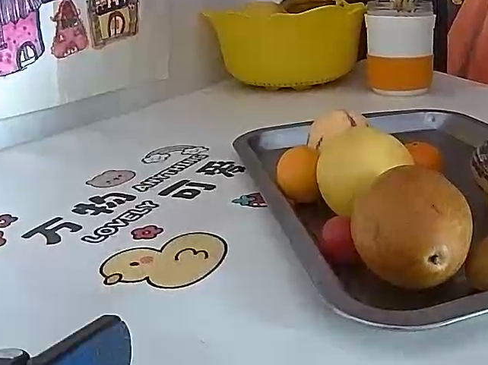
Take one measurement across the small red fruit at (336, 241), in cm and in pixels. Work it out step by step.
Physical span: about 2.3 cm
Opposite edges: (330, 218), (342, 264)
Span in pixels = sqrt((342 - 330)^2 + (264 - 218)^2) = 48 px
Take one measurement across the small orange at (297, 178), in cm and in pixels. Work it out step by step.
Physical span: about 3.5 cm
Opposite edges: (296, 147), (298, 203)
Span in pixels = sqrt((298 - 296)^2 + (203 - 147)^2) = 56 px
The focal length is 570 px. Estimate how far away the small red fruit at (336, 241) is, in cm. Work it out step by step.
Distance = focal length * physical span / span in pixels = 570 * 2.3 / 48 = 27.3 cm
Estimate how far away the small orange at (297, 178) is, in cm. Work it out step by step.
Distance = focal length * physical span / span in pixels = 570 * 3.5 / 56 = 35.6 cm
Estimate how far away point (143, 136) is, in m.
0.517
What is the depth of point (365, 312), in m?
0.213
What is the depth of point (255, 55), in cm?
64.9
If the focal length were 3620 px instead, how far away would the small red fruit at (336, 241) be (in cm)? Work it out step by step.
Distance = focal length * physical span / span in pixels = 3620 * 2.3 / 48 = 173.5 cm
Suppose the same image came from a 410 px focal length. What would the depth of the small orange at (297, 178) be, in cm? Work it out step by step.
Distance = focal length * physical span / span in pixels = 410 * 3.5 / 56 = 25.6 cm
